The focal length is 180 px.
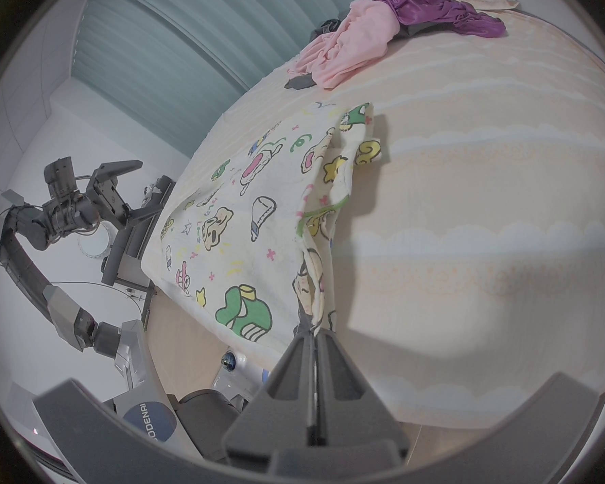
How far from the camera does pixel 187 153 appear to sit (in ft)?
7.197

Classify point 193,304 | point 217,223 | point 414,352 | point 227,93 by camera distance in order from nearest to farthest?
point 414,352 < point 217,223 < point 193,304 < point 227,93

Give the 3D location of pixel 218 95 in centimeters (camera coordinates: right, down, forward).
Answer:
(-86.0, -145.5, 134.7)

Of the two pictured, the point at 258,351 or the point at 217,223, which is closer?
the point at 258,351

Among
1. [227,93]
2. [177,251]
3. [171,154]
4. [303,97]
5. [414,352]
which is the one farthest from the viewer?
[171,154]

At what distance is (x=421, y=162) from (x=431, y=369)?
0.123m

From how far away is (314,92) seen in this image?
0.256m

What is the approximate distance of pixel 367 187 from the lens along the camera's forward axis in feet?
0.388

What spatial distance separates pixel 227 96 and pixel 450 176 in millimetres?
2067

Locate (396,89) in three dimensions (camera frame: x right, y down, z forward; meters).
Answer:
(0.102, -0.169, 0.140)

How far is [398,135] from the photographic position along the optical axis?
118mm

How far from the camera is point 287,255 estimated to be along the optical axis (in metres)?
0.105

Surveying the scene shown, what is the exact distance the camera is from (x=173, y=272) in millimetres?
185

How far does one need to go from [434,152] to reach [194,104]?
7.654ft

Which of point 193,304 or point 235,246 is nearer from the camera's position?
point 235,246

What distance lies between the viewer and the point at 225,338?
0.534 ft

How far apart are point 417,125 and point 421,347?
0.157 m

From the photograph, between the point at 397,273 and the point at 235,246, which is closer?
the point at 397,273

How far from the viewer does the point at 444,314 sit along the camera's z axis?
0.065 meters

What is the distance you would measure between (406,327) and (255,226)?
115mm

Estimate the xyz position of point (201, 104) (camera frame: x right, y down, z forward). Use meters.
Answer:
(-1.105, -1.467, 1.437)

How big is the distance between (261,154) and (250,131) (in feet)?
0.940

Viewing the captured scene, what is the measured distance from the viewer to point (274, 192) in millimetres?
128
